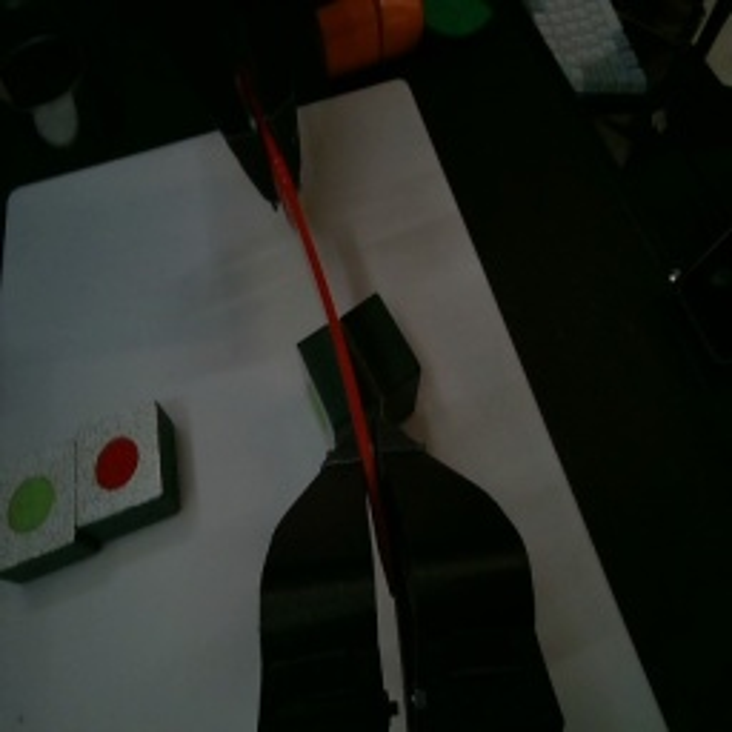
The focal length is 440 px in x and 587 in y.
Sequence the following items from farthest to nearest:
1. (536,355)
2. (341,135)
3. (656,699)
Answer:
(341,135)
(536,355)
(656,699)

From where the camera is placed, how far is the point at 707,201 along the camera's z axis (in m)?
0.243

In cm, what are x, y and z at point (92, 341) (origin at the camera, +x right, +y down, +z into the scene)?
(-14.0, -1.2, 22.4)

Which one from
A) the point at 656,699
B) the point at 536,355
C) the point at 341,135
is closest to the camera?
the point at 656,699

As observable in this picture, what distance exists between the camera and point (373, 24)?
0.268 m

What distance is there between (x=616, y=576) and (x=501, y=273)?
118 millimetres

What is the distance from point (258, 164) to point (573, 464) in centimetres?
17.0

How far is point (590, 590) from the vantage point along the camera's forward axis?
177 millimetres

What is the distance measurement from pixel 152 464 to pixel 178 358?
2.00 inches

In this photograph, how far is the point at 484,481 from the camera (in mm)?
194

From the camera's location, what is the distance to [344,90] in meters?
0.282

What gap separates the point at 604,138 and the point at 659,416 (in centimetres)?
13.5

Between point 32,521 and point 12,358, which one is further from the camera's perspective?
point 12,358

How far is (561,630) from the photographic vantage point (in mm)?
173

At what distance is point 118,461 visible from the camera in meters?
0.182

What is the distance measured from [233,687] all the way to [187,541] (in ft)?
0.160

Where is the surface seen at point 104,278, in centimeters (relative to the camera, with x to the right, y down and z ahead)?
(-14.2, -3.9, 23.7)

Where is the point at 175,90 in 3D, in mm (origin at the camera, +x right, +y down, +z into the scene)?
(-125, -139, 286)

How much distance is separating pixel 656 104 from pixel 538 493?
0.704 ft

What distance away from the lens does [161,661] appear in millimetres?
173

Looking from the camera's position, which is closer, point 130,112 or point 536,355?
point 536,355

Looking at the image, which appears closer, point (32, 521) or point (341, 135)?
point (32, 521)

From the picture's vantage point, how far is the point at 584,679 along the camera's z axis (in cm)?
16.7
